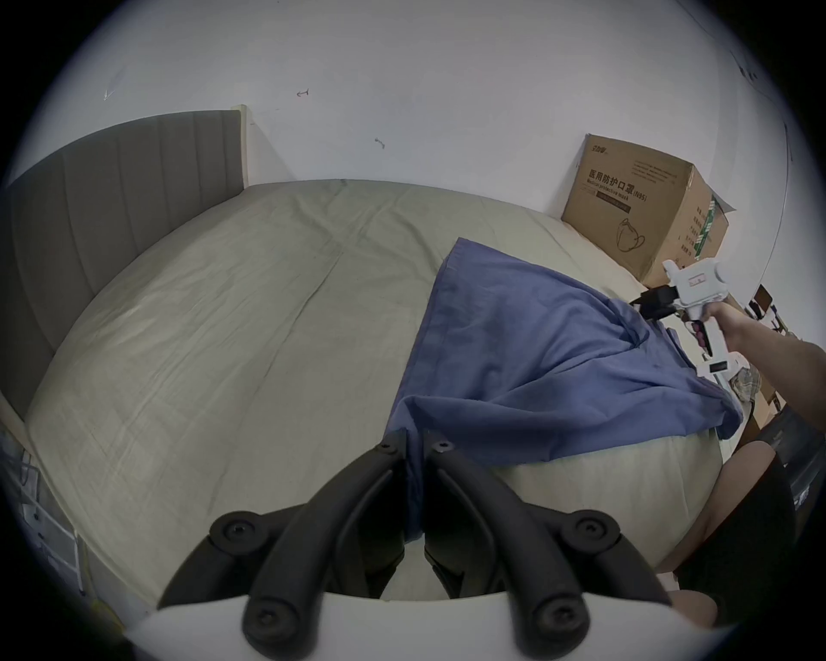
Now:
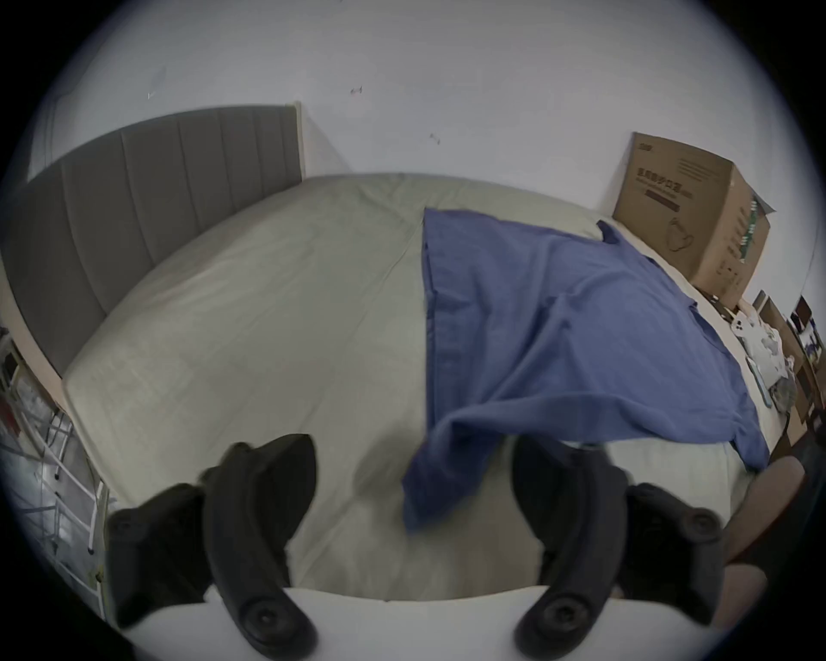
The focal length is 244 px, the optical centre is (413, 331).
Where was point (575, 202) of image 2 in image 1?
[523, 205]
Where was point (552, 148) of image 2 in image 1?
[500, 152]
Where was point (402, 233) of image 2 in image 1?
[327, 255]
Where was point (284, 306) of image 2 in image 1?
[200, 352]
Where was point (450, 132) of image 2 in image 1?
[395, 136]
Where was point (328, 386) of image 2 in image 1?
[238, 445]
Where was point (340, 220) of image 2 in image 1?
[267, 240]
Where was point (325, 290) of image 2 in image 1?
[239, 332]
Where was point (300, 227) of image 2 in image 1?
[227, 251]
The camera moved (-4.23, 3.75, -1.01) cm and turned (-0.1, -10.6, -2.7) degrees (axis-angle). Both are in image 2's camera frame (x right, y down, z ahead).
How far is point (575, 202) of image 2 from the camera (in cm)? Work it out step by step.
In image 1: (523, 205)
Lens distortion: too large to triangulate
Depth ~ 89.5 cm
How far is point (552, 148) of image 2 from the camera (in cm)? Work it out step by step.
In image 1: (500, 152)
Lens distortion: too large to triangulate
Depth ~ 75.1 cm
